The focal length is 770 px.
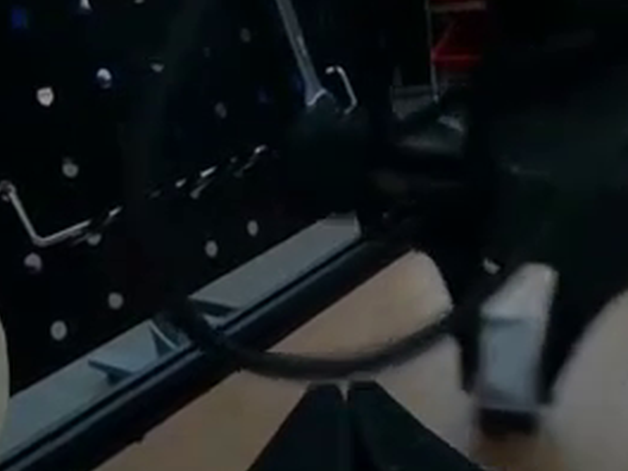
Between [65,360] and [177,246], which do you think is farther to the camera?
[177,246]

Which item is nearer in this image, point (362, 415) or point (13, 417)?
point (362, 415)

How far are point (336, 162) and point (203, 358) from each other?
15.5 centimetres

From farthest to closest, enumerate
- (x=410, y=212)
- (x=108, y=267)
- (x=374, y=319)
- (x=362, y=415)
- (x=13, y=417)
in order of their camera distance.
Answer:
1. (x=374, y=319)
2. (x=108, y=267)
3. (x=13, y=417)
4. (x=410, y=212)
5. (x=362, y=415)

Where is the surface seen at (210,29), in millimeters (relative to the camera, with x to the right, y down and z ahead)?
(-53, -104, 398)

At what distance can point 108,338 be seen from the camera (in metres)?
0.350

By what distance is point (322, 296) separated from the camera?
0.437 meters

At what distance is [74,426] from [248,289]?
5.05 inches

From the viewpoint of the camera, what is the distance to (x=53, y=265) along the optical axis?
1.078 ft

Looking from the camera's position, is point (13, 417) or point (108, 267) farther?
point (108, 267)

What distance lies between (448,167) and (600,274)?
61 mm

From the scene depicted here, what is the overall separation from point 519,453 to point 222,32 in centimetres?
25.3

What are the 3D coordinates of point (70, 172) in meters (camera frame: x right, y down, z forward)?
(-0.107, -0.027, 0.337)

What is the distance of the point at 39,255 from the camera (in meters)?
0.324

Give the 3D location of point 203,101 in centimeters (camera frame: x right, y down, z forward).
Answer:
(-5.6, -6.7, 39.3)

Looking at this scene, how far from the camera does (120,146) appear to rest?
35.5 cm

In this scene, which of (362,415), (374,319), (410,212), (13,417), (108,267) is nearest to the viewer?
(362,415)

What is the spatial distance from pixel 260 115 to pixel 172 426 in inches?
6.93

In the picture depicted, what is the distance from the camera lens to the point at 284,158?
43.9 centimetres

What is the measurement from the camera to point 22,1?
0.318 meters

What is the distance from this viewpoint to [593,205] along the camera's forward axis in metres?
0.200

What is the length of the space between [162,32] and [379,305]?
184 mm

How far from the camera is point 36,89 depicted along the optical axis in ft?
1.062
